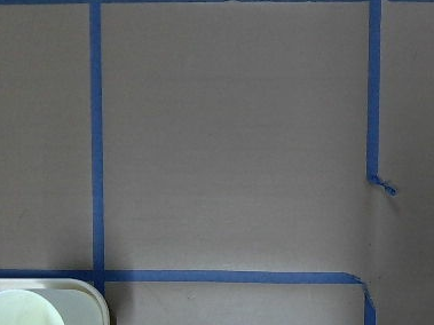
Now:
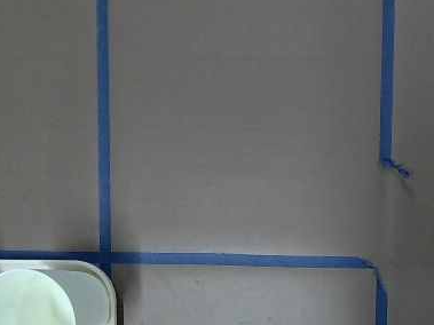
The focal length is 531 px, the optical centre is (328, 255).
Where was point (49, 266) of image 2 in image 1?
[44, 284]
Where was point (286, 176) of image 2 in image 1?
[275, 194]
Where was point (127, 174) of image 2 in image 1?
[120, 193]
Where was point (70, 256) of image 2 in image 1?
[64, 275]
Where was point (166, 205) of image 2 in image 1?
[158, 223]
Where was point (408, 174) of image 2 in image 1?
[394, 191]
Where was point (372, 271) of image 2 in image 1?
[360, 286]
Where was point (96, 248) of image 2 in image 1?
[90, 267]
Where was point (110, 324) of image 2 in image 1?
out of view
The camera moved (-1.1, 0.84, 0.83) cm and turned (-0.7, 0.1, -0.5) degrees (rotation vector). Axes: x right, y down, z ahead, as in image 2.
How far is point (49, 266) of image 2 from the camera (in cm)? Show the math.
Match in image 1: (44, 284)
Lens distortion: small
Without the rotation = (44, 284) rotated by (0.7, -0.1, 0.5) degrees = (43, 275)
Disparity in y = 275 − 266 = 9 px, too small to triangulate
Depth ≈ 46.3 cm
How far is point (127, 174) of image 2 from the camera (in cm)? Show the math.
Match in image 1: (120, 193)
Lens distortion: small
Without the rotation = (120, 193) rotated by (0.7, -0.1, 0.5) degrees = (119, 185)
Disparity in y = 185 − 174 = 11 px
Pixels from centre = 185 − 255 = -70 px
Depth = (focal length × move down − pixels from centre × move ahead) / disparity = (531 × 0.84 − (-70) × 0.83) / 11 = (446.04 − (-58.1)) / 11 = 504.14 / 11 = 45.8 cm
